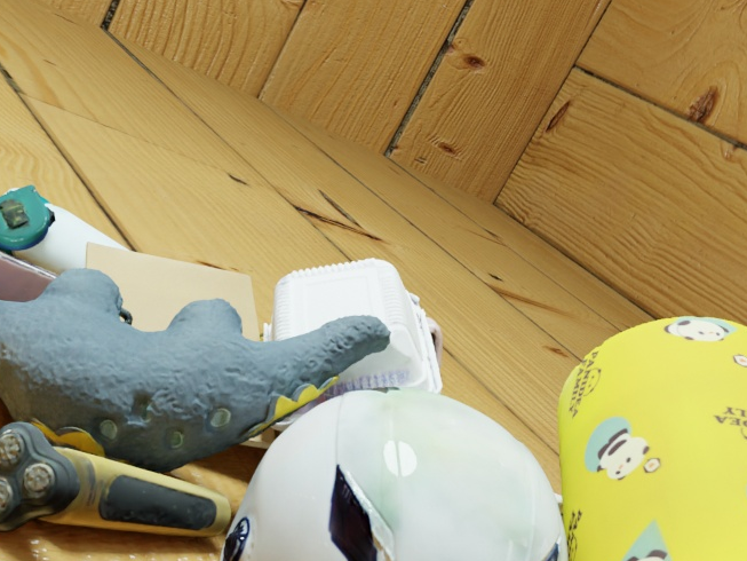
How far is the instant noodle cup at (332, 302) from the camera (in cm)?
83.2
